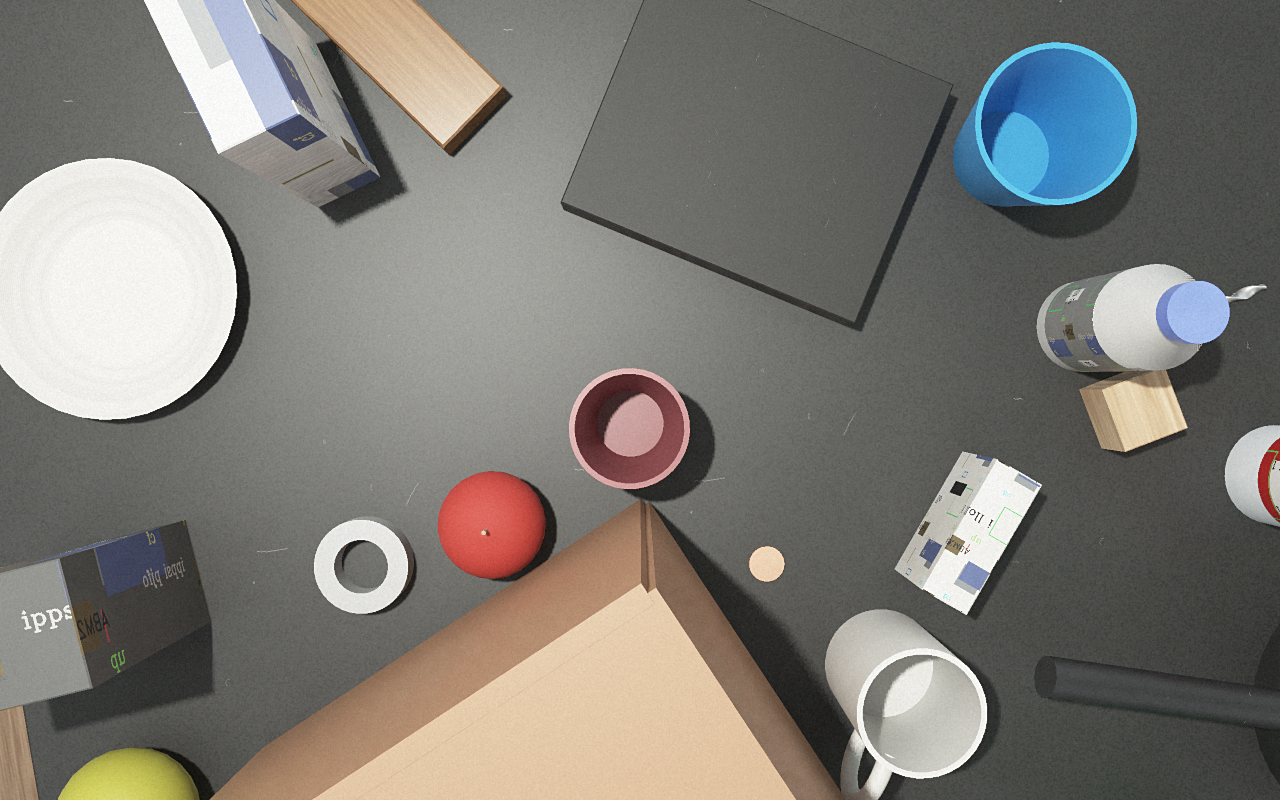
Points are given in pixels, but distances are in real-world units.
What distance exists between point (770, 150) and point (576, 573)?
0.914 feet

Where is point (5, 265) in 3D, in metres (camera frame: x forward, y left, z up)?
(0.730, 0.375, 0.079)

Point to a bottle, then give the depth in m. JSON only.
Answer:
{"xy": [1131, 320], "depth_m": 0.623}

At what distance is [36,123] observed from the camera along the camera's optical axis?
2.447 feet

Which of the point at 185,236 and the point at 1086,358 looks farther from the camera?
the point at 185,236

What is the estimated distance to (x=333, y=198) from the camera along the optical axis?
74.2 centimetres

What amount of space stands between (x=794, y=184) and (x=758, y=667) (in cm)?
28.8

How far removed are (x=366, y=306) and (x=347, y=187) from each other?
0.234 feet

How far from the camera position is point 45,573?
0.586 meters

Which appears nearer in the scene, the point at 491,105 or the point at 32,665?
the point at 32,665

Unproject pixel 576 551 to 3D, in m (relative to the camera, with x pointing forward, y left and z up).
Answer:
(0.689, 0.035, -0.084)

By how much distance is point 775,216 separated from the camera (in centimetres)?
71.3

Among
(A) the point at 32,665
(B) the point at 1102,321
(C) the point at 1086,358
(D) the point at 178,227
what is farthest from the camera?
(D) the point at 178,227

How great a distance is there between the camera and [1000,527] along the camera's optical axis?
2.214 feet

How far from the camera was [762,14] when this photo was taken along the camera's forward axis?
71.1 cm

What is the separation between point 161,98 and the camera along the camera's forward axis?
0.746 meters

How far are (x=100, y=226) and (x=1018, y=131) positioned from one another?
1.817ft

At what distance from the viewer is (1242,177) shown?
74.6 cm
